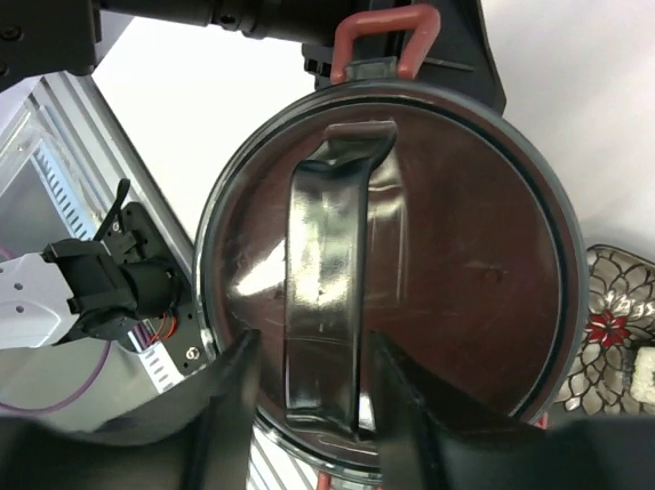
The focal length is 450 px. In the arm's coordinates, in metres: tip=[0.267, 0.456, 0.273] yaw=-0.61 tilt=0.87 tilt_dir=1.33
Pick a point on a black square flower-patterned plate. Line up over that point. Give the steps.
Black square flower-patterned plate: pixel (636, 294)
Spot straight below the gripper: (313, 337)
Offset right in the image ≈ 0.144 m
Offset up in the image ≈ -0.004 m
Image right, in the arm's axes = (cos(yaw), sin(yaw)) = (cos(-0.61), sin(-0.61)) = (0.820, -0.573)
Image up, in the arm's axes = (-sin(yaw), cos(yaw)) = (0.573, 0.820)
Move = offset right × image right + offset up × image up = 0.144 × (0.820, -0.573) + (-0.004) × (0.573, 0.820) = (0.116, -0.086) m
Goal = tip + move = (0.267, 0.456) + (0.116, -0.086) = (0.383, 0.370) m
Length of the move = √(0.116² + (-0.086)²) = 0.144 m
Lined up before the move (within 0.02 m)? 0.144 ≥ 0.02, so no
